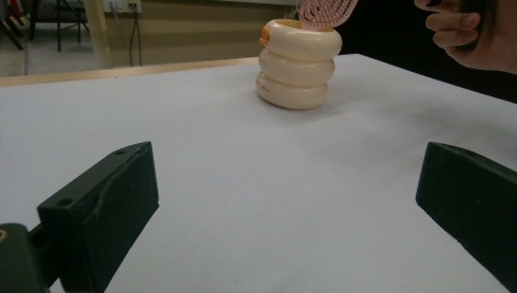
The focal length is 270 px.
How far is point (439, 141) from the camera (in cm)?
33.5
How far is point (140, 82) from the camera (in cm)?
37.7
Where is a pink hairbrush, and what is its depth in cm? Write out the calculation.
Position in the image: (322, 14)
Endpoints: (299, 15), (349, 15)
Size in the image = 349 - 299 = 50 px
Physical size ≈ 5.7 cm
Distance from the camera = focal length × physical size / size in the image = 270 × 5.7 / 50 = 30.8 cm
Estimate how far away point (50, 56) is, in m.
2.365
